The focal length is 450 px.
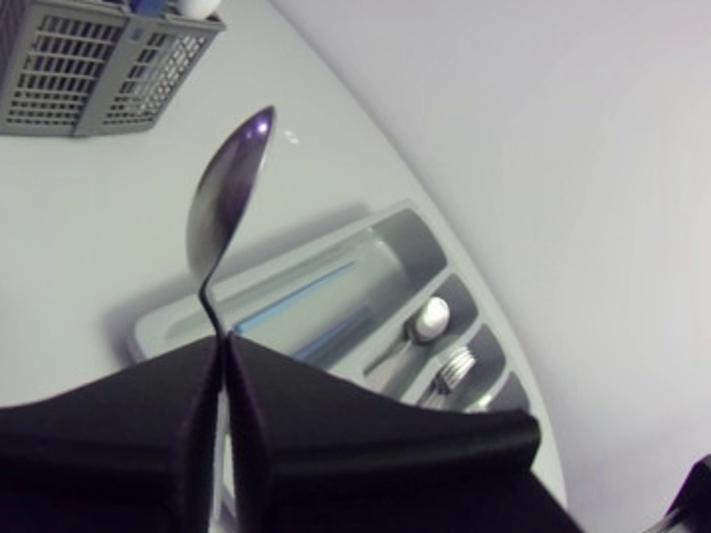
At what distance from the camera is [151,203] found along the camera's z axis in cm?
30.4

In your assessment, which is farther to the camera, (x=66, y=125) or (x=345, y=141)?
(x=345, y=141)

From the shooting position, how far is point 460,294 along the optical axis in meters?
0.490

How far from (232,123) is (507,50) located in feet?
1.459

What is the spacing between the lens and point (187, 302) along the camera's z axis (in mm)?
243

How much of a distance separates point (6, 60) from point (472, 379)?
503 millimetres

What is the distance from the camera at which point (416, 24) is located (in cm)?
65.7

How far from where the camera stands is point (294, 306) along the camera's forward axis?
0.360 m

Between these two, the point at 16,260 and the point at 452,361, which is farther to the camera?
the point at 452,361

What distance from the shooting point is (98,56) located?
22.3 cm

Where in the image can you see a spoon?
(228, 191)

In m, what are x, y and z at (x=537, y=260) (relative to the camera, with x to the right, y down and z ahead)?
(0.295, -0.004, 0.681)

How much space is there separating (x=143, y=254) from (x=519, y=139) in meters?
0.572

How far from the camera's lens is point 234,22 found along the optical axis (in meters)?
0.580

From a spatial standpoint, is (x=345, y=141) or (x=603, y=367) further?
(x=603, y=367)

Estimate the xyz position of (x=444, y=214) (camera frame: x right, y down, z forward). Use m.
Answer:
(0.149, -0.081, 0.733)

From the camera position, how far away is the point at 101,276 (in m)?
0.245

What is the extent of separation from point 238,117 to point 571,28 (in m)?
0.506
